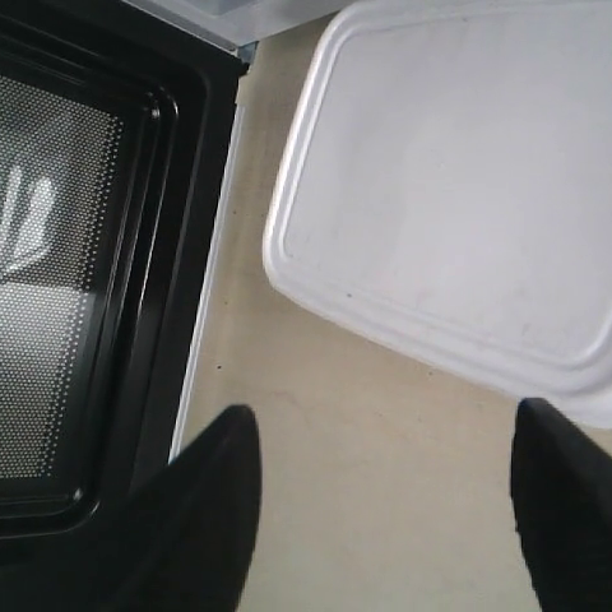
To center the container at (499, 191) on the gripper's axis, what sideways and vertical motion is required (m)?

Right by 0.042 m, up by 0.025 m

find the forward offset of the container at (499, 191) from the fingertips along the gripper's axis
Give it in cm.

About 10.9 cm

